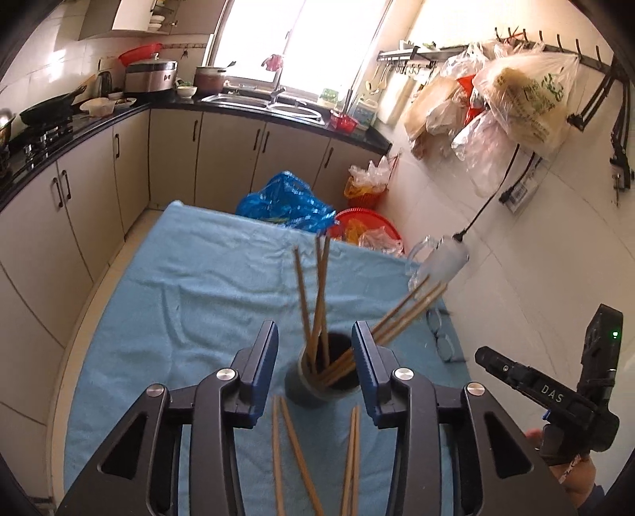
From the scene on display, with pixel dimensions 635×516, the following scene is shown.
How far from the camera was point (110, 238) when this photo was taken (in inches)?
38.06

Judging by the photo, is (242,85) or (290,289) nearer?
(290,289)

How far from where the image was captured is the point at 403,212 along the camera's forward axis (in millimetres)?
1050

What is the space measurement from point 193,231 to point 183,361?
274 mm

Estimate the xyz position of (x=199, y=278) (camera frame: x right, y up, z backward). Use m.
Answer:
(-0.200, -0.023, -0.385)

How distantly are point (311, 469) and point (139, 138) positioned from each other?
1.57m

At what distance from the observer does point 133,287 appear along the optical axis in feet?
1.04

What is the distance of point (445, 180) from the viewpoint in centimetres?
79.1

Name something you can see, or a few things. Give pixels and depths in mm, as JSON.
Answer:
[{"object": "blue cloth", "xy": [190, 301], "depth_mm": 348}, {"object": "blue plastic bag", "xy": [285, 203], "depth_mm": 857}, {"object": "dark holder cup", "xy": [318, 387], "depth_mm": 237}]

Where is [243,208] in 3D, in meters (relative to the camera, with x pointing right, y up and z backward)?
(-0.240, 0.188, -0.775)

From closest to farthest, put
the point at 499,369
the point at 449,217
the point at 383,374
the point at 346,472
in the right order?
the point at 383,374 → the point at 499,369 → the point at 346,472 → the point at 449,217

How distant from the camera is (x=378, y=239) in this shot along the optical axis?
0.96 metres

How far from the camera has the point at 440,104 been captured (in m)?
0.68

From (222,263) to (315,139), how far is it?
41.82 inches

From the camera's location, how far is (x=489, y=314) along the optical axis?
1.742ft

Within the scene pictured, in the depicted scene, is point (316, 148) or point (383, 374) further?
point (316, 148)

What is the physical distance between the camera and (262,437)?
249 millimetres

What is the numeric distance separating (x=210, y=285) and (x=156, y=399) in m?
0.35
